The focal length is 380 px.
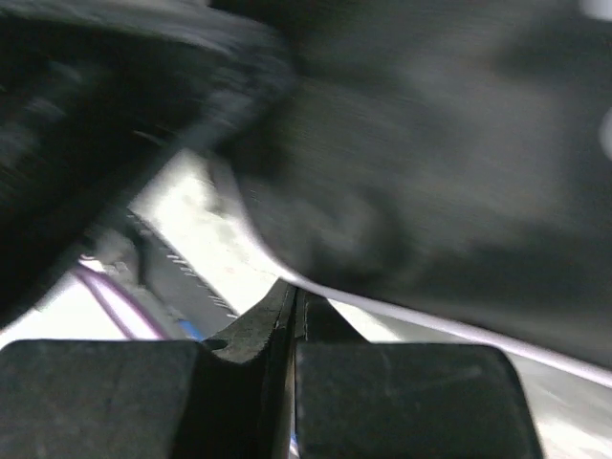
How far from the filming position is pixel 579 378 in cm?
10.6

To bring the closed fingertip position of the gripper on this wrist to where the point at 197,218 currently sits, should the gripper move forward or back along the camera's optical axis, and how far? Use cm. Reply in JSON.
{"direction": "forward", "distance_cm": 4.3}

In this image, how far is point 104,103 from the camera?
0.07 m

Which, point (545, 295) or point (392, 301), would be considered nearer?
point (545, 295)

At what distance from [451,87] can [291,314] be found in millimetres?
68

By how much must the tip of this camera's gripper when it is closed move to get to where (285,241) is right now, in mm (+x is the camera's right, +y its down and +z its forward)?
(-6, -13, 7)

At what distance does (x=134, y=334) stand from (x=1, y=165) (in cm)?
26.4

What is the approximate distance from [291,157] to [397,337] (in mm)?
80

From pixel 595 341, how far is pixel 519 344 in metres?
0.02

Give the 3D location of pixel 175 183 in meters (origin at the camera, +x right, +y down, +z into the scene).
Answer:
(-0.070, -0.022, 0.189)

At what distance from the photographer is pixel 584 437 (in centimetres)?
11.5

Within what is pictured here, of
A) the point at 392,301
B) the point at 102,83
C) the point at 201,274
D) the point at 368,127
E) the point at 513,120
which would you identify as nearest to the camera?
the point at 102,83

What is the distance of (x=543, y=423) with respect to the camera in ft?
0.40

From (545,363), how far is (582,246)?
42mm

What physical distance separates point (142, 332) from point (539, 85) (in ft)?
0.97

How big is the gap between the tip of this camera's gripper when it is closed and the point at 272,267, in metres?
0.03

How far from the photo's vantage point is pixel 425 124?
0.324 feet

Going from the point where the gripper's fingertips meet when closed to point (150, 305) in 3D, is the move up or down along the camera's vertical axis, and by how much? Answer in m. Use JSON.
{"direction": "down", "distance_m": 0.042}

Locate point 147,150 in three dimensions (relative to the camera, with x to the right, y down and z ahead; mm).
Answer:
(-33, -15, 74)

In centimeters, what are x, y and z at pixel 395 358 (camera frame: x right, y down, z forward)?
(0.7, 1.1, 3.3)

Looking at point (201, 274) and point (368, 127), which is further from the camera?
point (201, 274)

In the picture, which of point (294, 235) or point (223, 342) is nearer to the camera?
point (223, 342)

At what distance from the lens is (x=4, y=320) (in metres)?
0.07

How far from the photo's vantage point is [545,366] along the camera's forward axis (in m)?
0.11

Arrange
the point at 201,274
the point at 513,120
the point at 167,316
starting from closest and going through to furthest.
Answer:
1. the point at 513,120
2. the point at 201,274
3. the point at 167,316

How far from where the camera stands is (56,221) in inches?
2.77

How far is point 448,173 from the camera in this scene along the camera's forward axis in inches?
3.99
